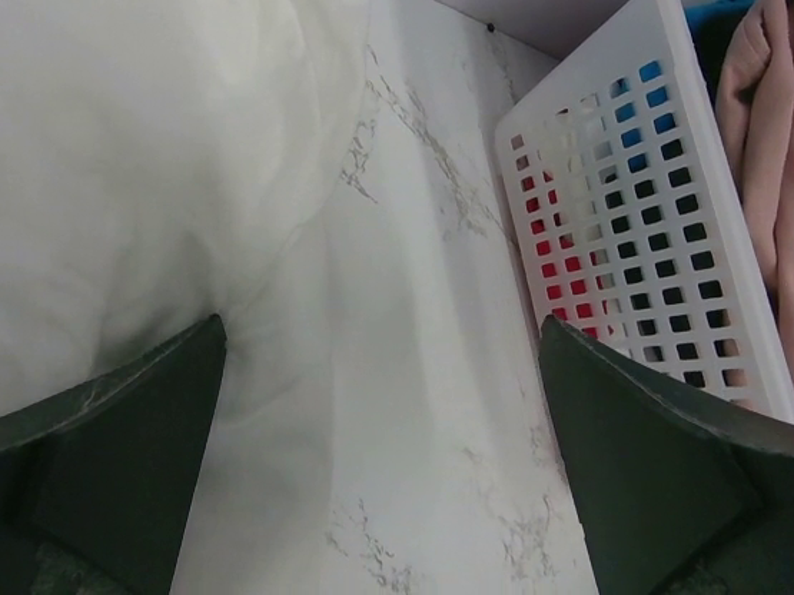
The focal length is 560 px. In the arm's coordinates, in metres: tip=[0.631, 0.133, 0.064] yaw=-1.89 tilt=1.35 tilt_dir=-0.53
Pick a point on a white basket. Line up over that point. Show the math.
White basket: at (635, 243)
Spot straight below the gripper: (291, 356)
Error right in the picture ≈ 0.104 m
Error up in the picture ≈ 0.046 m
Picture right, in the arm's axes = (cos(yaw), sin(yaw)) = (cos(-1.89), sin(-1.89)) = (-0.314, -0.949)
Picture up, in the arm's axes = (-sin(yaw), cos(yaw)) = (0.949, -0.314)
Move = error right * picture right + error up * picture up = 0.104 * (-0.314, -0.949) + 0.046 * (0.949, -0.314) = (0.011, -0.113) m
Target = tip + move = (0.631, 0.133) + (0.011, -0.113) = (0.642, 0.020) m
Length of the move = sqrt(0.011^2 + (-0.113)^2) = 0.114 m
Lined up before the move (within 0.02 m)? 0.114 >= 0.02, so no
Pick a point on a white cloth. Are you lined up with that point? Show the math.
White cloth: at (149, 69)
Spot straight below the gripper: (291, 356)
Error right in the picture ≈ -0.060 m
Error up in the picture ≈ 0.075 m
Picture right, in the arm's axes = (cos(yaw), sin(yaw)) = (cos(-1.89), sin(-1.89)) = (-0.314, -0.949)
Picture up, in the arm's axes = (-sin(yaw), cos(yaw)) = (0.949, -0.314)
Move = error right * picture right + error up * picture up = -0.060 * (-0.314, -0.949) + 0.075 * (0.949, -0.314) = (0.090, 0.033) m
Target = tip + move = (0.631, 0.133) + (0.090, 0.033) = (0.721, 0.166) m
Length of the move = sqrt(0.090^2 + 0.033^2) = 0.096 m
Lined up (within 0.02 m)? 0.096 >= 0.02, so no
